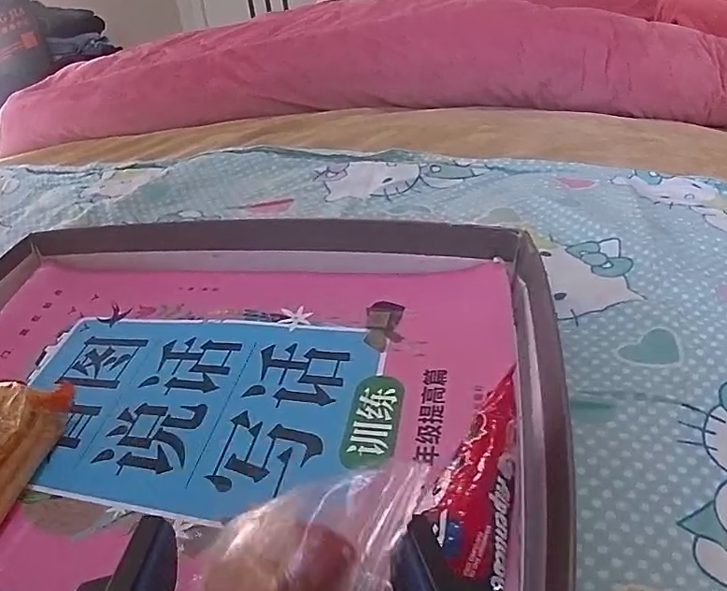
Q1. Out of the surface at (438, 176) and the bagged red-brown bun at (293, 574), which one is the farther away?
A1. surface at (438, 176)

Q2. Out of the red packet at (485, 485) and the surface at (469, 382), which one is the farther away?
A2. surface at (469, 382)

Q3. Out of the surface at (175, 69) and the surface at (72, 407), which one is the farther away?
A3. surface at (175, 69)

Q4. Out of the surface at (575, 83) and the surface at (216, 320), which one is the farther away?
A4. surface at (575, 83)

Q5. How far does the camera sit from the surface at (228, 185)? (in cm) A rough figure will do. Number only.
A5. 44

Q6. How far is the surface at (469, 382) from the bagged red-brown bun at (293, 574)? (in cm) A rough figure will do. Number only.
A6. 12

